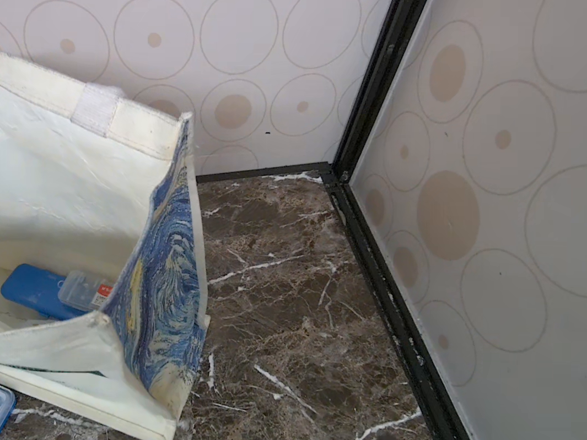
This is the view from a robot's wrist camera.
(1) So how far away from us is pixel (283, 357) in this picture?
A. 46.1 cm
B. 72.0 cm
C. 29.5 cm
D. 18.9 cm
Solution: A
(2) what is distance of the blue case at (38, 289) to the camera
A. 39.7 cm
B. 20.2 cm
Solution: A
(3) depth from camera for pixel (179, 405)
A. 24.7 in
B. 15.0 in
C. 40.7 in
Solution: B
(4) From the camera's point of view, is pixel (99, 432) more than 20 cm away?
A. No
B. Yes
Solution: B
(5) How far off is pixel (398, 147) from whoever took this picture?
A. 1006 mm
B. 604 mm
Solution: B
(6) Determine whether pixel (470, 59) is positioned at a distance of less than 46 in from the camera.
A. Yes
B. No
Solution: A
